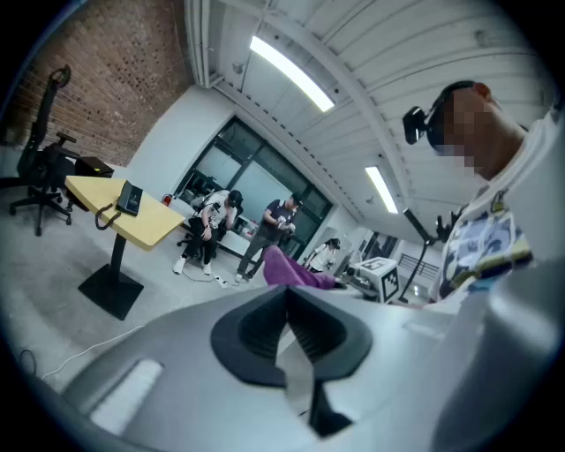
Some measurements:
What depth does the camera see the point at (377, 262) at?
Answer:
about 23.3 centimeters
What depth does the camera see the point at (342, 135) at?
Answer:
about 182.6 centimeters
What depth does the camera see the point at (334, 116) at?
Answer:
about 159.7 centimeters
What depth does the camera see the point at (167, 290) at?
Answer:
about 92.0 centimeters
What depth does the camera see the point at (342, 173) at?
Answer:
about 275.5 centimeters
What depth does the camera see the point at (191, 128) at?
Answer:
about 191.0 centimeters
